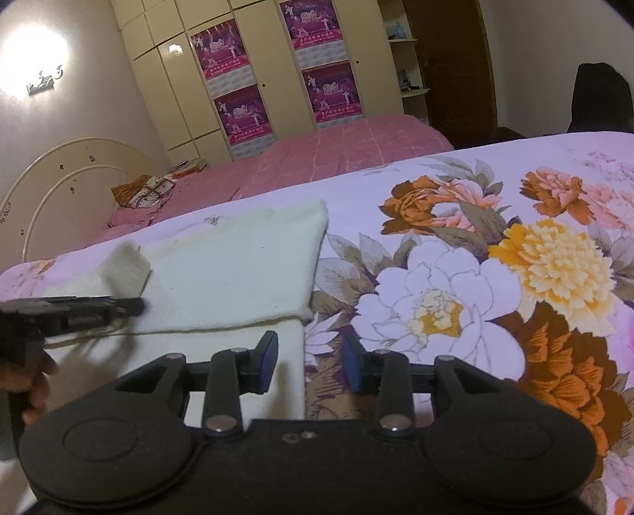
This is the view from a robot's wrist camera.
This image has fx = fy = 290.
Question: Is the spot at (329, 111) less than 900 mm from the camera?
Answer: No.

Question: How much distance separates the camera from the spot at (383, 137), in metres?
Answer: 1.326 m, roughly.

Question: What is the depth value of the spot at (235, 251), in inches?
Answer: 11.9 in, roughly.

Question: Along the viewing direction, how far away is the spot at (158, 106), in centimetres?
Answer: That's 202.5 cm.

